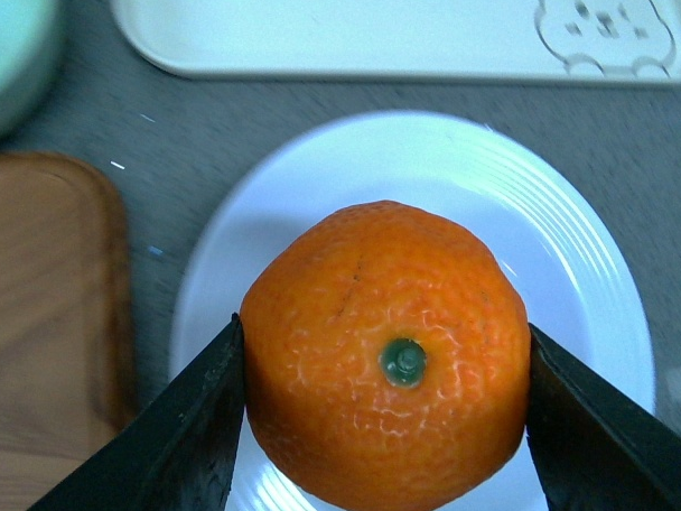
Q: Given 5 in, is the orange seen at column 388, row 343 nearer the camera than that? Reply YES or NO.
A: YES
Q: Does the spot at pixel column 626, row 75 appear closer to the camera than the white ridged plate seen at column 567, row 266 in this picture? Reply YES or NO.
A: NO
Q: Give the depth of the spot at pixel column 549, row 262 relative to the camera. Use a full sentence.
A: From where the picture was taken, the spot at pixel column 549, row 262 is about 8.9 in away.
